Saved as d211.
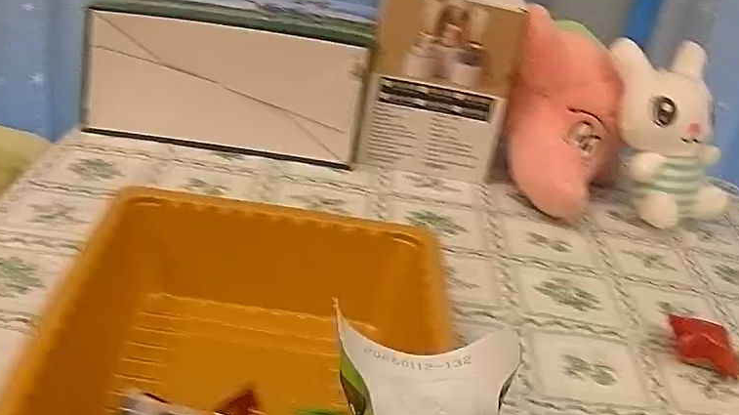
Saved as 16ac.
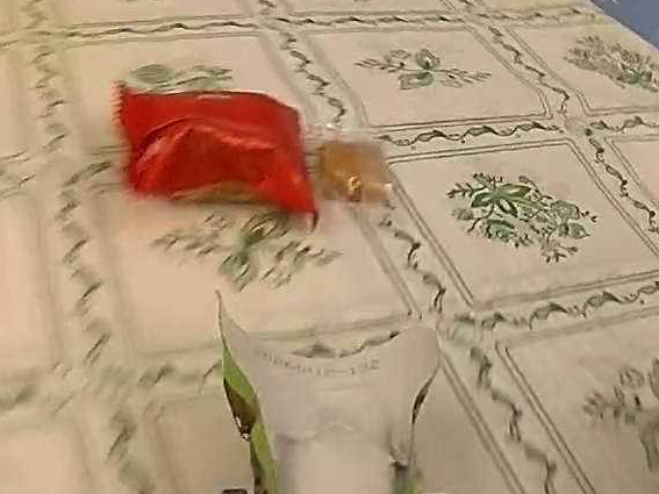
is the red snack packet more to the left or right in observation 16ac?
left
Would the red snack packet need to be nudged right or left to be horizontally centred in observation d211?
left
